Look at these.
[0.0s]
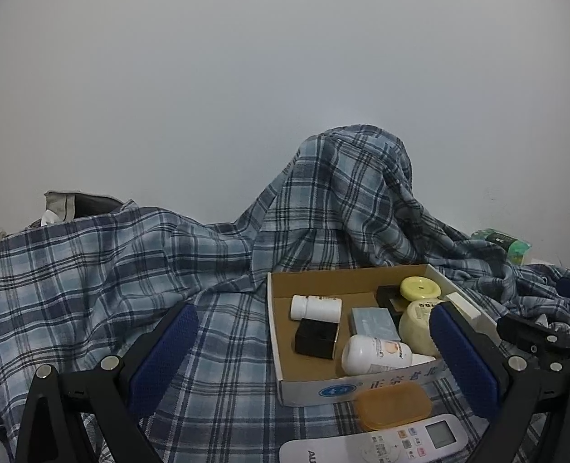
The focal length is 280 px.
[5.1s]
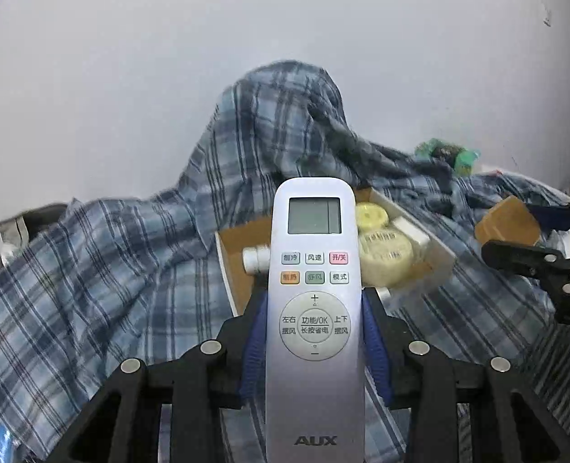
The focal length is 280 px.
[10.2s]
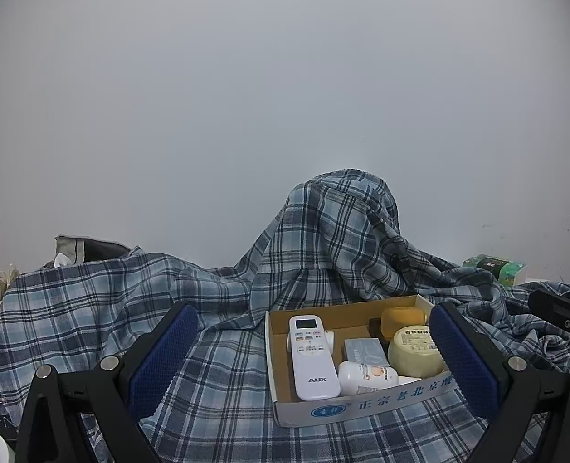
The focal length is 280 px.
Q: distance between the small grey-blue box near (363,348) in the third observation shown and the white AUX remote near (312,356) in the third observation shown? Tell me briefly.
Around 80 mm.
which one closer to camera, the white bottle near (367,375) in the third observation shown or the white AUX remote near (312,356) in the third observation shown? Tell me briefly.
The closer one is the white bottle.
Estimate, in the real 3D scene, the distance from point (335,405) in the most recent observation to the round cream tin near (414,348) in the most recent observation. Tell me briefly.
About 106 mm apart.
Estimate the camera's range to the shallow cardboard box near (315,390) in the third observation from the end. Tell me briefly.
Maybe 198 mm.
